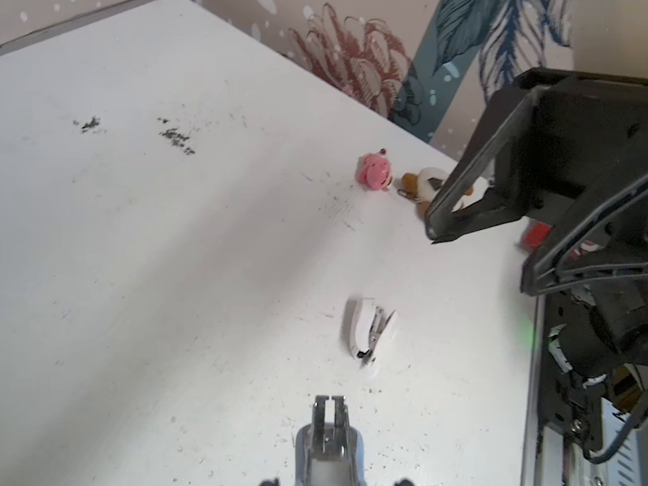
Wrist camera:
Prompt: What's the camera's distance to the spot at x=78, y=197?
Response: Roughly 16.1 inches.

Prompt: please estimate depth for the spot at x=592, y=364
Response: Roughly 16.6 inches.

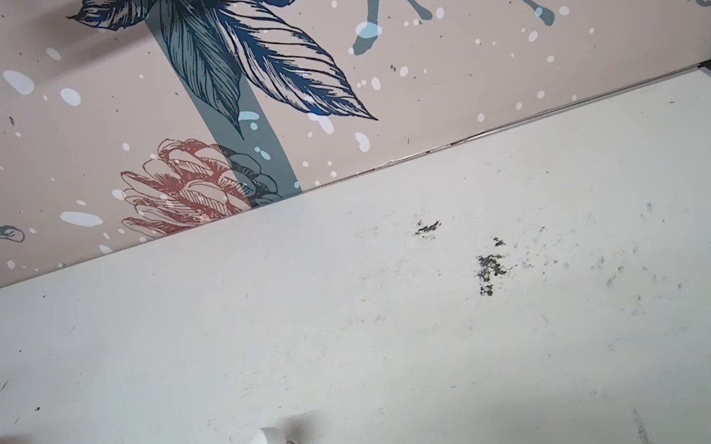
Prompt: What's the camera's distance to the spot at x=47, y=33?
Response: Roughly 21.6 inches.

Prompt: please estimate depth for the spot at x=214, y=257
Response: Roughly 21.8 inches.

